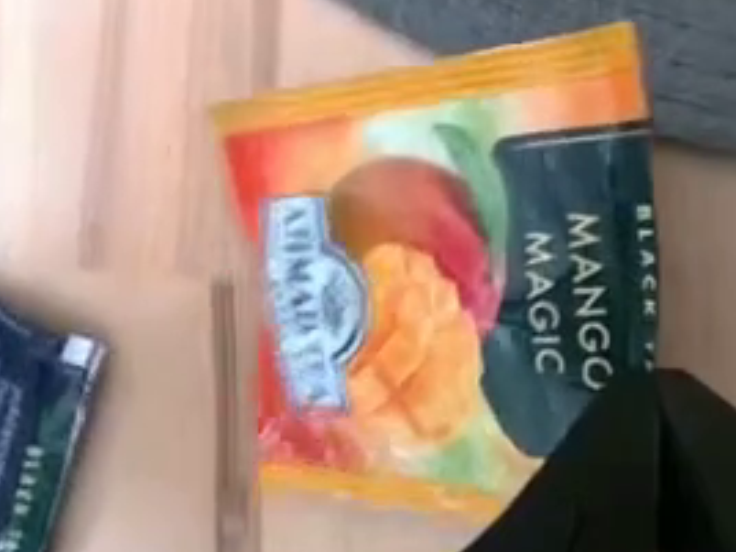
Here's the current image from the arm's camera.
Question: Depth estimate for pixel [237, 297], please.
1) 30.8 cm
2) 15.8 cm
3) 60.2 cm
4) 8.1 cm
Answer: 2

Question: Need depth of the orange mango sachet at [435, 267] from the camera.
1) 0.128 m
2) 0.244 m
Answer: 1

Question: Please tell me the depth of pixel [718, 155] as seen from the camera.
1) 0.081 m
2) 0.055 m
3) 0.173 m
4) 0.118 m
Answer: 4

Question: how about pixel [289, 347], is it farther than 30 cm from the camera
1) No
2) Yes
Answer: 1

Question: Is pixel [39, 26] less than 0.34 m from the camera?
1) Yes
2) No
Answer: 1

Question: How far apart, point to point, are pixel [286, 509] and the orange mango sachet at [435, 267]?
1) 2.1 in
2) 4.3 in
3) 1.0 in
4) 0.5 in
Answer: 1

